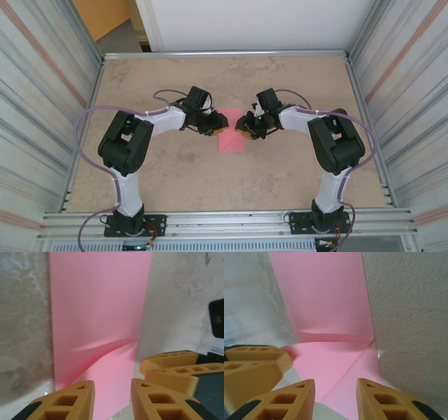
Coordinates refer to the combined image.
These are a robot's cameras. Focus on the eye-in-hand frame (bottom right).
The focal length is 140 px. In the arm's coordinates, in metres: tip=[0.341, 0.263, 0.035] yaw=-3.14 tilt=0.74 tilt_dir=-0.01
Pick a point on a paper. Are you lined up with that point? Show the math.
Paper: at (329, 304)
Where the gripper would land if lowered straight down: (356, 368)
Error right in the picture ≈ -0.028 m
Error up in the picture ≈ 0.046 m
Picture right, in the arm's axes = (cos(yaw), sin(yaw)) = (cos(-3.14), sin(-3.14)) = (-1.000, -0.002)
Picture up, in the arm's axes = (-sin(yaw), cos(yaw)) = (0.002, -1.000)
Move = error right × picture right + error up × picture up = -0.028 × (-1.000, -0.002) + 0.046 × (0.002, -1.000) = (0.028, -0.046) m
New position = tip + move = (0.341, 0.263) + (0.028, -0.046) = (0.369, 0.217) m
Length of the move = √(0.028² + (-0.046)²) = 0.054 m
Lined up (within 0.02 m)? 0.054 ≥ 0.02, so no
